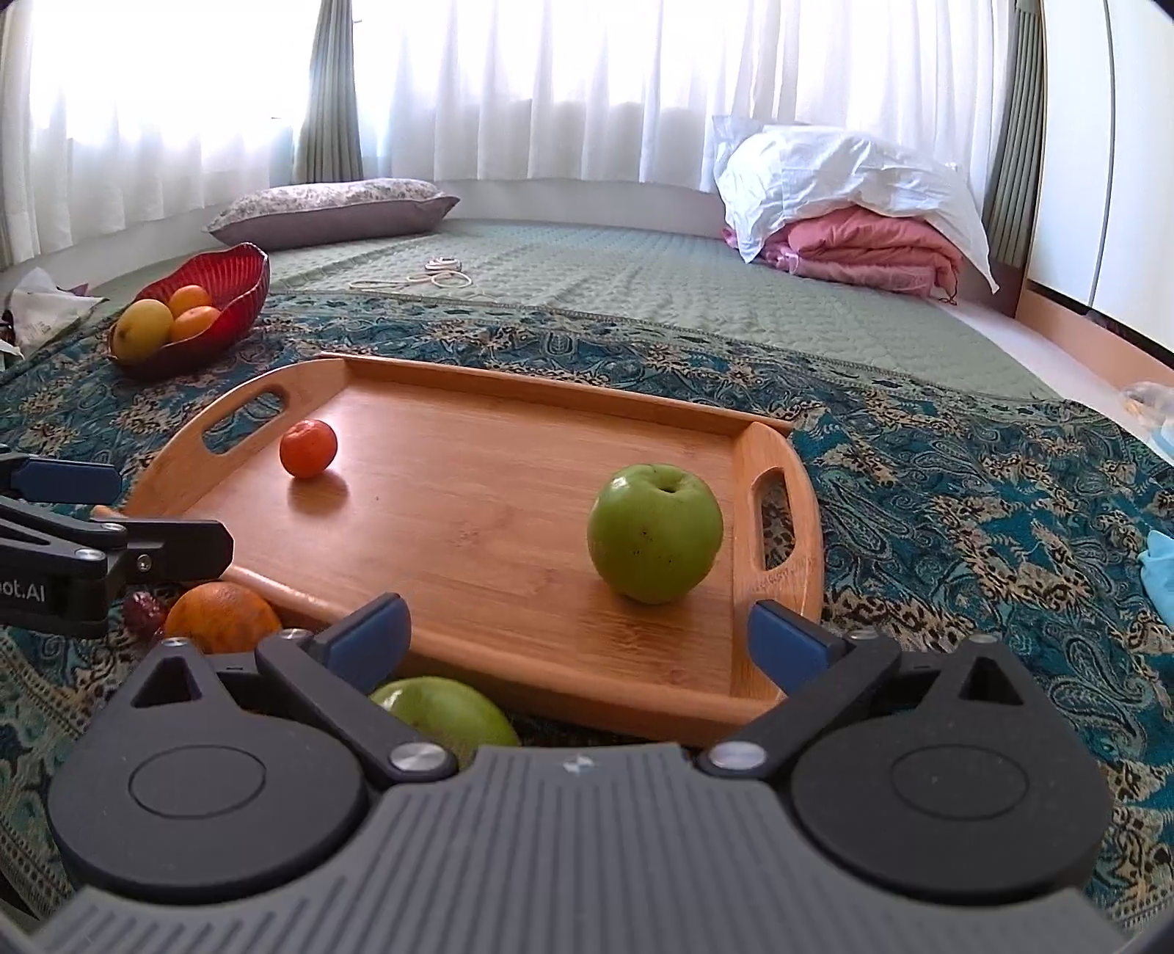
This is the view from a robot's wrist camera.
[request] To move the red bowl at pixel 234,276 toward the middle of the image, do I slide it right or left?
[reply] right
[request] Would the red bowl at pixel 234,276 be cut away before the middle if you cropped the photo bit by bit from its left side?
[reply] yes
